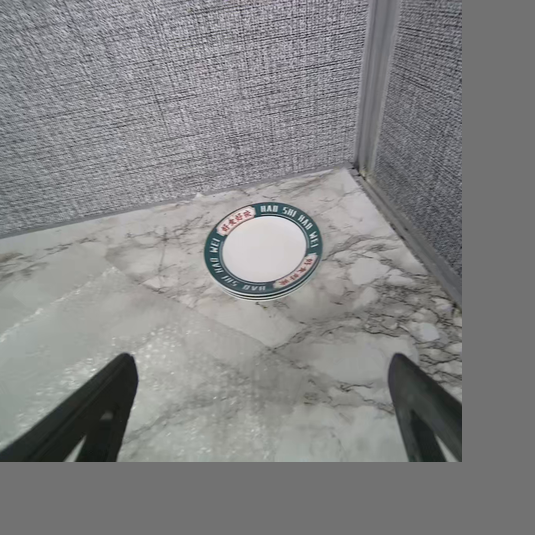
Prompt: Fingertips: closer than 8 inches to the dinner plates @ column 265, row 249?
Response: No

